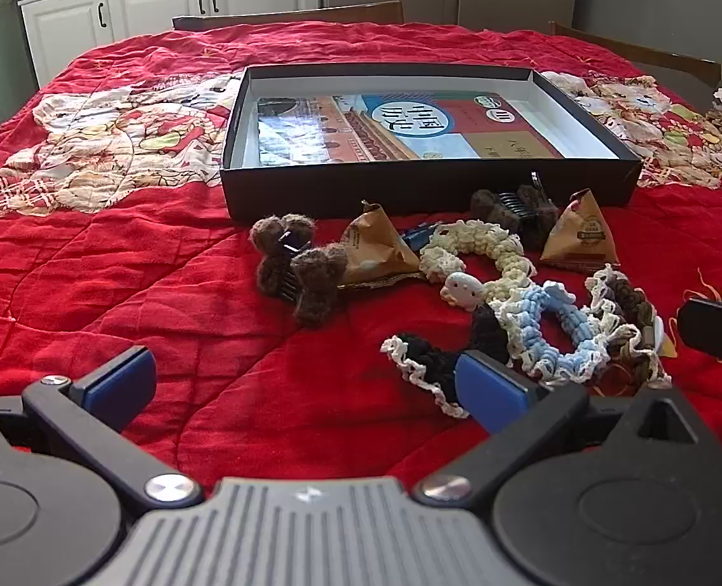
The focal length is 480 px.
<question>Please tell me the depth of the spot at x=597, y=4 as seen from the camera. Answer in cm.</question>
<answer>131.2 cm</answer>
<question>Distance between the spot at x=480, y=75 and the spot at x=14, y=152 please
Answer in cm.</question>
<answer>50.3 cm</answer>
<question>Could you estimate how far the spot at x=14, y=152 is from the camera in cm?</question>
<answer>37.1 cm</answer>
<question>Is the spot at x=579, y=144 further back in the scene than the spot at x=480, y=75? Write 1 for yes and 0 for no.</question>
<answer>0</answer>
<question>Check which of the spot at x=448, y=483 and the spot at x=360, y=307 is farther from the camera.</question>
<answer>The spot at x=360, y=307</answer>
